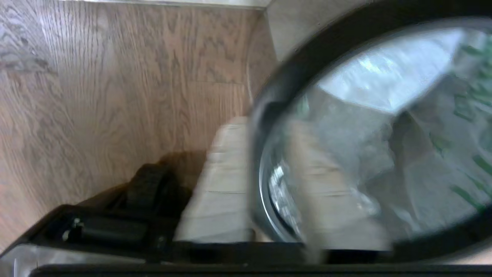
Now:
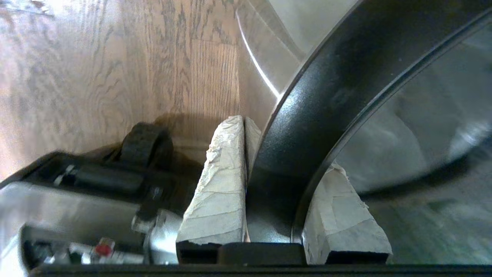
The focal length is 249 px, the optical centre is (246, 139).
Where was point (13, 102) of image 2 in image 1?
[26, 153]
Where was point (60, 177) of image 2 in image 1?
[67, 232]
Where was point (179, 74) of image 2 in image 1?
[178, 115]
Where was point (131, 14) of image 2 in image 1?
[127, 64]
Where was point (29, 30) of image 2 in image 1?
[36, 87]
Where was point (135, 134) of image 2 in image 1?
[139, 178]
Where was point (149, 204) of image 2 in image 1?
[152, 257]
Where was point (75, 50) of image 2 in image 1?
[79, 101]
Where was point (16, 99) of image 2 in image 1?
[28, 150]
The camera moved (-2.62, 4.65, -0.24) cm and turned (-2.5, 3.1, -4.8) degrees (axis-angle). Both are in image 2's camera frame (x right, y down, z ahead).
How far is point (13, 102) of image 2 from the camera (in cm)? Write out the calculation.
In image 1: (26, 153)
Lens distortion: small
With the camera's turn undone = (26, 153) rotated by (2.5, -3.1, 4.8) degrees = (1, 123)
Parallax in y = 123 - 102 = 21 px
Pixels from centre = 123 - 139 = -16 px
Depth = (focal length * move down - pixels from centre * move ahead) / parallax = (249 * 4.65 - (-16) * (-0.24)) / 21 = (1157.85 - 3.84) / 21 = 1154.01 / 21 = 55.0 cm
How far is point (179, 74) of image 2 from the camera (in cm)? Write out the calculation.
In image 1: (178, 115)
Lens distortion: small
With the camera's turn undone = (178, 115) rotated by (2.5, -3.1, 4.8) degrees = (166, 97)
Parallax in y = 97 - 74 = 23 px
Pixels from centre = 97 - 139 = -42 px
Depth = (focal length * move down - pixels from centre * move ahead) / parallax = (249 * 4.65 - (-42) * (-0.24)) / 23 = (1157.85 - 10.08) / 23 = 1147.77 / 23 = 49.9 cm
